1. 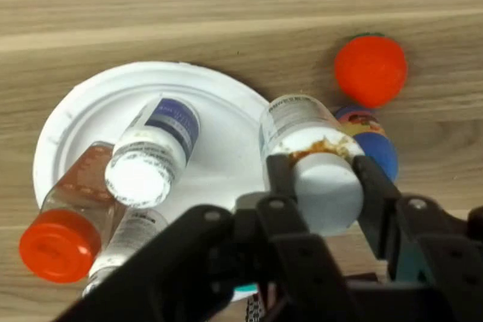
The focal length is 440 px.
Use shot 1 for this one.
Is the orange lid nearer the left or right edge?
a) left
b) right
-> a
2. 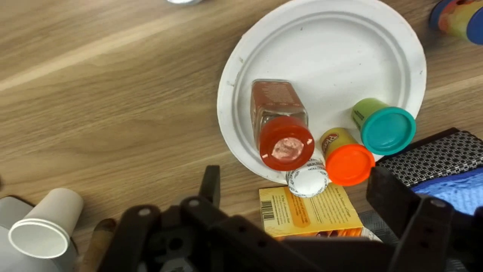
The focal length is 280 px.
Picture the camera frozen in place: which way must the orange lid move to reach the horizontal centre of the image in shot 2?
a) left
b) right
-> a
